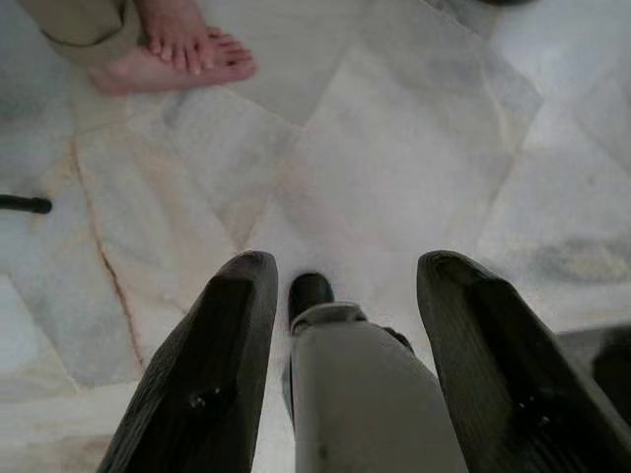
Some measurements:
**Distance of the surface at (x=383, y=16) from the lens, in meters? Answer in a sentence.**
Looking through the camera, the surface at (x=383, y=16) is about 0.653 m away.

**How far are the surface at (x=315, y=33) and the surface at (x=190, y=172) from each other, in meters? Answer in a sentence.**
The surface at (x=190, y=172) lies at a distance from the surface at (x=315, y=33) of about 0.299 m.

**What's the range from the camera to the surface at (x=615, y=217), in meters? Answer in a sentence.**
Along the camera's viewing axis, the surface at (x=615, y=217) is 0.670 m out.

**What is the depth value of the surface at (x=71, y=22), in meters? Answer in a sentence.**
The camera is separated from the surface at (x=71, y=22) by 0.442 m.

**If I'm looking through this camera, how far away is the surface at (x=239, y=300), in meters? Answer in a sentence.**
In camera coordinates, the surface at (x=239, y=300) has a depth of 0.071 m.

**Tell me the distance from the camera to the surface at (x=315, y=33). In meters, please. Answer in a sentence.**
The z-distance from the camera to the surface at (x=315, y=33) is 0.647 m.

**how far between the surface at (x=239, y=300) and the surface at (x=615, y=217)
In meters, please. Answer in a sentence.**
distance from the surface at (x=239, y=300) to the surface at (x=615, y=217) is roughly 0.788 m

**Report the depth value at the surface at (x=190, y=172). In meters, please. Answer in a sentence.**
The camera sees the surface at (x=190, y=172) at a depth of 0.635 m.

